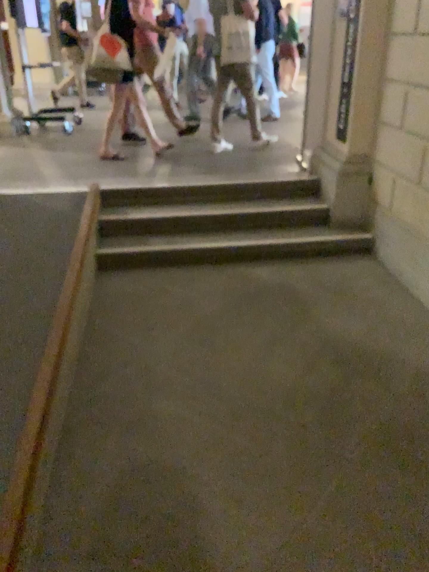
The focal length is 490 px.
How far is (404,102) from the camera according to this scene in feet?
9.97

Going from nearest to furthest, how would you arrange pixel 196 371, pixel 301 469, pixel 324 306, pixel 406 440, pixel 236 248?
pixel 301 469, pixel 406 440, pixel 196 371, pixel 324 306, pixel 236 248

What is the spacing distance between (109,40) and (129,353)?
3.05 m

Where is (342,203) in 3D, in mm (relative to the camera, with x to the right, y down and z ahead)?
(990, -590, 3742)

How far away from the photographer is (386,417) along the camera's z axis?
2117 millimetres

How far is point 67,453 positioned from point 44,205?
220cm

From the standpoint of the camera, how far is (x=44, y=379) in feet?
6.33

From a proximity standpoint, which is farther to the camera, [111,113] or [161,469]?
[111,113]

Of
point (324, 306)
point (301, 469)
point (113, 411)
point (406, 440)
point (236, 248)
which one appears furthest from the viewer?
point (236, 248)

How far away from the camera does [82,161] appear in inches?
184

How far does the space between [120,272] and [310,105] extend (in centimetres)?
211

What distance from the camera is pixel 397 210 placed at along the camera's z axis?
3.24 meters

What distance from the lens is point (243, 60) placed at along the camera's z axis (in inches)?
180

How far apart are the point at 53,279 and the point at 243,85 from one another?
10.2ft

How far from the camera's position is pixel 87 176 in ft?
13.9

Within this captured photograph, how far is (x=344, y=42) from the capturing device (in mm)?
3699

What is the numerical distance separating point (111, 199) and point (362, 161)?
1.96 metres

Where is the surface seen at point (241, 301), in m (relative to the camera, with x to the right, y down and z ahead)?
(0.18, 0.14, 3.06)

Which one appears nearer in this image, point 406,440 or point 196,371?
point 406,440

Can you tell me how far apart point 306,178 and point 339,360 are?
6.82 ft

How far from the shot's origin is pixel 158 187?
13.0ft

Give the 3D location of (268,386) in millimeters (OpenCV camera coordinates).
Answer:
(261, 510, 2316)

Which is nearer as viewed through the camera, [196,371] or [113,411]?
[113,411]
